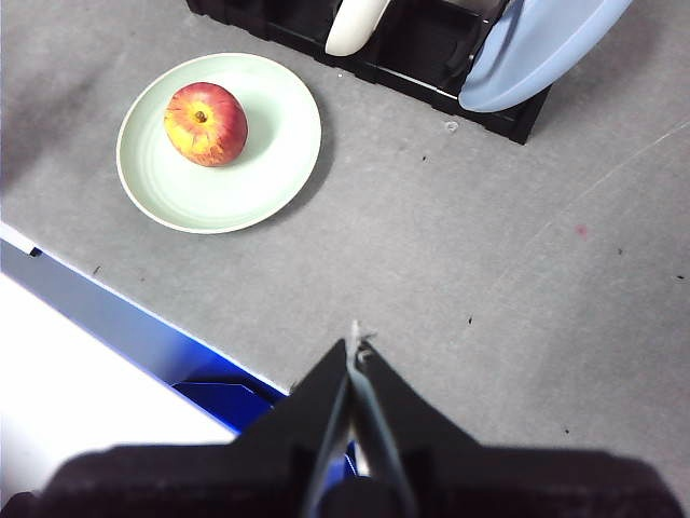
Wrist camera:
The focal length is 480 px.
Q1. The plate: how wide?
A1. 199 millimetres.

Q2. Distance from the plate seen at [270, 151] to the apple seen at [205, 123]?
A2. 74 millimetres.

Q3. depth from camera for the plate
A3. 487 millimetres.

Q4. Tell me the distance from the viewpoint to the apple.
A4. 431 millimetres.

